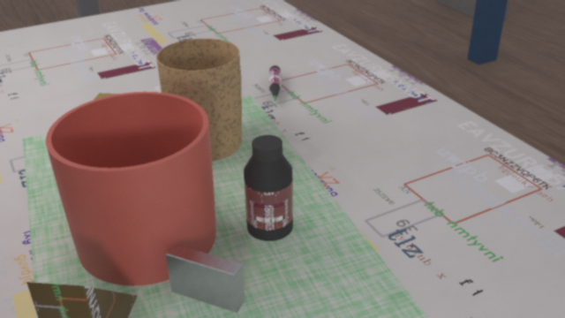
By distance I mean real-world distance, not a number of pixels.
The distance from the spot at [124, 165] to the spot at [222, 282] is 201 mm.
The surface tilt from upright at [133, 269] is 2°.
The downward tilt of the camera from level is 33°.
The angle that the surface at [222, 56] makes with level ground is 90°.
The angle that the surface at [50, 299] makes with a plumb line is 0°.
